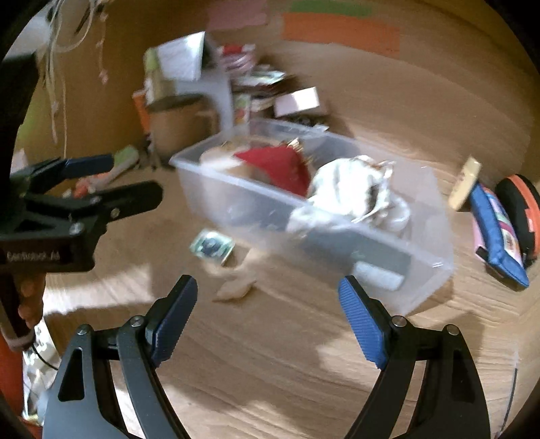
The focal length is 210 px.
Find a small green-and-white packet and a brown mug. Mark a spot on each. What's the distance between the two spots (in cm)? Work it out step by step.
Small green-and-white packet: at (212, 246), depth: about 18.8 cm
Brown mug: at (178, 124), depth: about 25.9 cm
Offset across the image: about 18.2 cm
Depth offset = 25.9 - 18.8 = 7.1 cm
Distance = sqrt(offset across the image^2 + depth offset^2) = sqrt(18.2^2 + 7.1^2) = 19.5 cm
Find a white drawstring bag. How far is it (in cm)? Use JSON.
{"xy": [357, 188], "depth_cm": 15.5}
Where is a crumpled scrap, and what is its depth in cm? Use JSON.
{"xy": [236, 287], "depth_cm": 15.7}
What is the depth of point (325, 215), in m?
0.128
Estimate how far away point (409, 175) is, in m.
0.209
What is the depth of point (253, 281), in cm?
16.4
